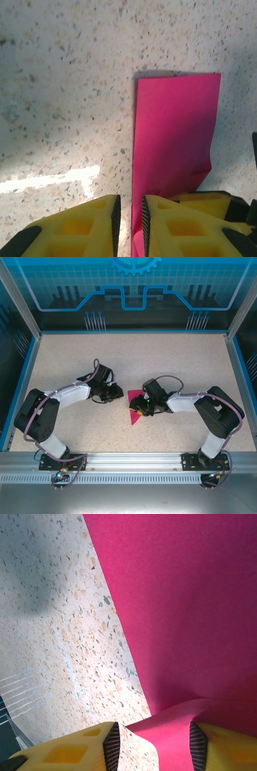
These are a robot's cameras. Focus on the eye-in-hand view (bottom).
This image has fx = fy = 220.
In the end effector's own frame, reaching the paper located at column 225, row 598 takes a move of 0.019 m to the right, 0.058 m up and 0.005 m back.
